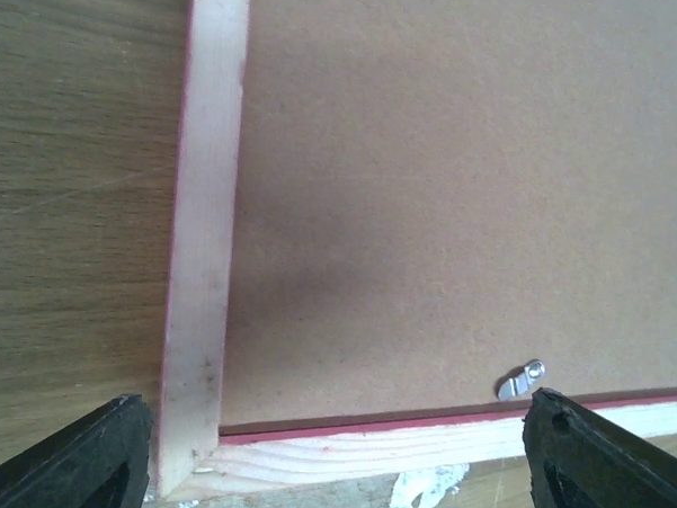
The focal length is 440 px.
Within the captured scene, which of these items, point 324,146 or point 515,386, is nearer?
point 324,146

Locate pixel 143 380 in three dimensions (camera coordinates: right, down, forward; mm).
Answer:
(-55, 35, 122)

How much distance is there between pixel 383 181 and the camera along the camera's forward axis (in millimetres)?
152

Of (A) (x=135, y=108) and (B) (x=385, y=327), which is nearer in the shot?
(A) (x=135, y=108)

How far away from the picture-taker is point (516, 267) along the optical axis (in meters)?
0.174

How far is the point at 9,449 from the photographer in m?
0.110

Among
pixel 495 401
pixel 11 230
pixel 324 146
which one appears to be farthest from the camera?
pixel 495 401

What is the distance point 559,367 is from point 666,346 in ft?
0.235

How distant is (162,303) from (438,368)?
0.097 m

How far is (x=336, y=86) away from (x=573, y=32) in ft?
0.379

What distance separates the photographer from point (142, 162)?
0.123m

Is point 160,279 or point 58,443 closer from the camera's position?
point 58,443

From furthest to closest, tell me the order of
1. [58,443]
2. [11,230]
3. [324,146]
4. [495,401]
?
[495,401]
[324,146]
[11,230]
[58,443]

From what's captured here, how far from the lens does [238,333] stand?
132mm

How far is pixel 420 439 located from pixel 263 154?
109mm

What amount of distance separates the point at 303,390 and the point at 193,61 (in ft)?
0.334

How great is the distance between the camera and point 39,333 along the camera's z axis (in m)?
0.113

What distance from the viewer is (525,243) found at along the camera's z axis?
176 mm

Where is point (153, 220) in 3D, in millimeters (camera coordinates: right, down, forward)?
(-52, -10, 124)

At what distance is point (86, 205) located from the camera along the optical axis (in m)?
0.117

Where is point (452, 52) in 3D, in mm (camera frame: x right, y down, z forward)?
(42, -74, 163)

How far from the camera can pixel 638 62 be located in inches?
8.01
